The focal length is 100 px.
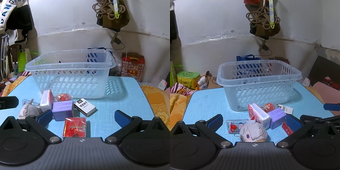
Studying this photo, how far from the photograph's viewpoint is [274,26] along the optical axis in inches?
28.49

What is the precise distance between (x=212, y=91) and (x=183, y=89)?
622mm

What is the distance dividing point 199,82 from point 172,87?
31.5cm

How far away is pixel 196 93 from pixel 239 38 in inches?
29.96

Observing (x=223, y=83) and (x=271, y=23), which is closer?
(x=223, y=83)

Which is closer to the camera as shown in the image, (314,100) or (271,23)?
(314,100)

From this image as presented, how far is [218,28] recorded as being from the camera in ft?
2.765

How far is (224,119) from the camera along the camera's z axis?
287 millimetres

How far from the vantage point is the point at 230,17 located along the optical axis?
813mm

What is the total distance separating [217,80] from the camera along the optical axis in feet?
0.863

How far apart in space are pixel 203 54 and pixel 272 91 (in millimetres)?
944

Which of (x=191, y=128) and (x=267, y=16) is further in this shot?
(x=267, y=16)

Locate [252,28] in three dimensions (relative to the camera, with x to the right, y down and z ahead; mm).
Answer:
(-17, -495, 753)

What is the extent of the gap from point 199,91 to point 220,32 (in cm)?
73.9

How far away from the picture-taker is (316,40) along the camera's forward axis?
1.062 metres

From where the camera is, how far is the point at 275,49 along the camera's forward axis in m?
1.065

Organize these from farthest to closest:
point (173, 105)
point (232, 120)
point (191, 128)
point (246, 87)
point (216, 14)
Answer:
point (216, 14)
point (173, 105)
point (246, 87)
point (232, 120)
point (191, 128)

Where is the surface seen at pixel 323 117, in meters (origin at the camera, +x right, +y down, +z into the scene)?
(0.269, 0.119, 0.296)

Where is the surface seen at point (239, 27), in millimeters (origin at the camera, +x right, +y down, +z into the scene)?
(-155, -607, 888)

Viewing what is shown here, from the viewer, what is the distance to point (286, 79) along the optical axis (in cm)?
28.5

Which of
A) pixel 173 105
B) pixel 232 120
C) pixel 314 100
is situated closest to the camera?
pixel 232 120

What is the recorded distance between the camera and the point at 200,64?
3.186 feet

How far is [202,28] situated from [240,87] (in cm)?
96.2
